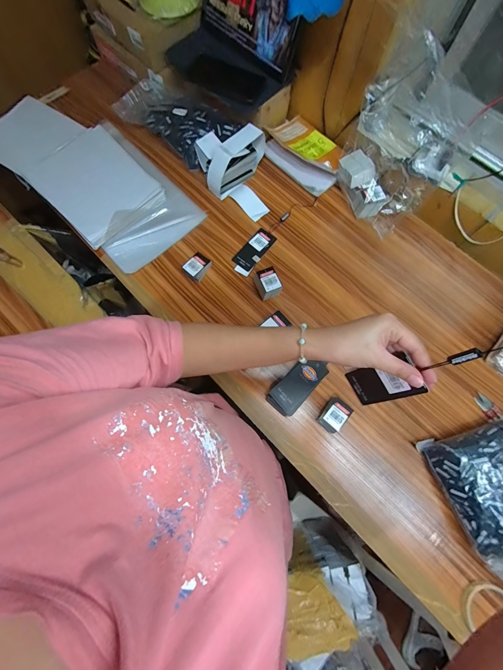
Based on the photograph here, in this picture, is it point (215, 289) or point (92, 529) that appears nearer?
point (92, 529)

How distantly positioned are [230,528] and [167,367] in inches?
7.12

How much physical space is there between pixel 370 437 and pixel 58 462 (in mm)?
511

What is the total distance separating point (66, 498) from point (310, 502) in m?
0.926

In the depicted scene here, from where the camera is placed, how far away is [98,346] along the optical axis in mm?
291

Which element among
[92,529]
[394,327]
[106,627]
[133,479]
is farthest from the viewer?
[394,327]

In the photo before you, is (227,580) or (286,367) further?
(286,367)

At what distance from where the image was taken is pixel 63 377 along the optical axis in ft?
0.763

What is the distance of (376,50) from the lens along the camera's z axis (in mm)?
531

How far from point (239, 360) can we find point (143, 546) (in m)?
0.196

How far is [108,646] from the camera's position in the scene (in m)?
0.144

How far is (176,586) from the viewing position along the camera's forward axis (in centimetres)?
17.0

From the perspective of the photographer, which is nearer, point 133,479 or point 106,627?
point 106,627

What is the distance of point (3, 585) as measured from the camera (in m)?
0.132

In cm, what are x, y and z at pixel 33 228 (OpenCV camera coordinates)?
(-50.9, -25.0, 65.4)

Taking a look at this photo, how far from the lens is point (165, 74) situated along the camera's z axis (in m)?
0.719

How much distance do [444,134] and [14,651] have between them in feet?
2.383

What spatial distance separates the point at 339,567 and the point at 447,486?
39.0 cm

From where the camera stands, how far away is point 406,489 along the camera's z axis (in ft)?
1.674

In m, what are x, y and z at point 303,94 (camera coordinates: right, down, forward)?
(0.127, -0.589, 0.686)

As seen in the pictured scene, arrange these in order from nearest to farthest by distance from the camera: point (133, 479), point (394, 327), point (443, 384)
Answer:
point (133, 479) < point (394, 327) < point (443, 384)

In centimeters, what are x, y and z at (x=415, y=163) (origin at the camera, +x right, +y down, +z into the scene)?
(34.6, -36.1, 58.9)

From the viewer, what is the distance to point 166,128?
26.97 inches
